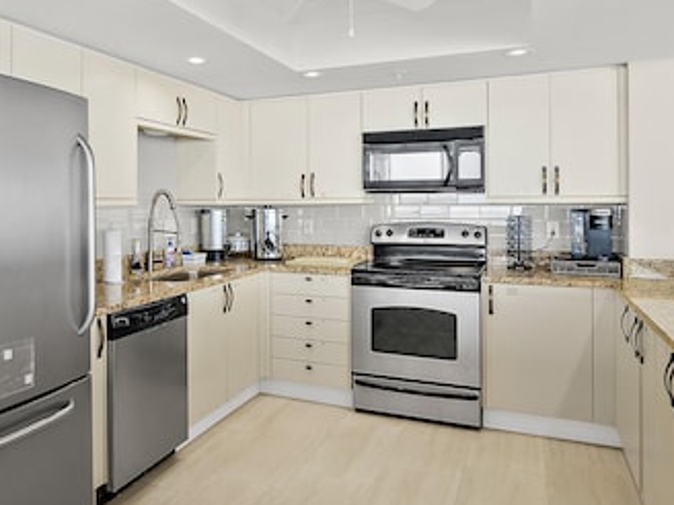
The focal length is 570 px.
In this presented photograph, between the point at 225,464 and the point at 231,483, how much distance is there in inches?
7.8

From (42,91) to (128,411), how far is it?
1.50 meters

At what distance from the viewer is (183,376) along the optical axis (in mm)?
2950

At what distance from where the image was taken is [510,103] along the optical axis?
3822mm

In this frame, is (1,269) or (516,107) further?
(516,107)

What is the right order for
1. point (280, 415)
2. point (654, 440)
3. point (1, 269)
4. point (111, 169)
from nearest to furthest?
point (1, 269)
point (654, 440)
point (111, 169)
point (280, 415)

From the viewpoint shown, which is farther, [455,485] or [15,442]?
[455,485]

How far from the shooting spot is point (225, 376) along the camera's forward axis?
3490 millimetres

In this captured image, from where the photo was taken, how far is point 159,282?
315cm

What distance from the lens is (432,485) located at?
2.89m

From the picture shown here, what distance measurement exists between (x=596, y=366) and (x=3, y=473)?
3014 millimetres

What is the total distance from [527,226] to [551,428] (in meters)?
1.29

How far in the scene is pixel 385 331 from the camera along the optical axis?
372 cm

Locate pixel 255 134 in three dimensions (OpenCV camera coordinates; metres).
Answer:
(-0.66, -0.93, 4.34)

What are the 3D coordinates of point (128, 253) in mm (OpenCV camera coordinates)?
(-1391, 4, 3582)

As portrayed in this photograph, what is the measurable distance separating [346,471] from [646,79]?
9.20 feet

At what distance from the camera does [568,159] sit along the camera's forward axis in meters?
3.76

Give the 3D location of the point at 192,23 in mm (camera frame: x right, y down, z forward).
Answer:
(-673, -1052, 2462)

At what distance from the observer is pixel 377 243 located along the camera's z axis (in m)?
4.29

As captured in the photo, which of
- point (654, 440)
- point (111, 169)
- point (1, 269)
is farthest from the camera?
point (111, 169)

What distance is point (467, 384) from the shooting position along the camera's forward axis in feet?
11.7

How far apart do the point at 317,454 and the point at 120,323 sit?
53.2 inches

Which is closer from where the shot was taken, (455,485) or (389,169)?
(455,485)
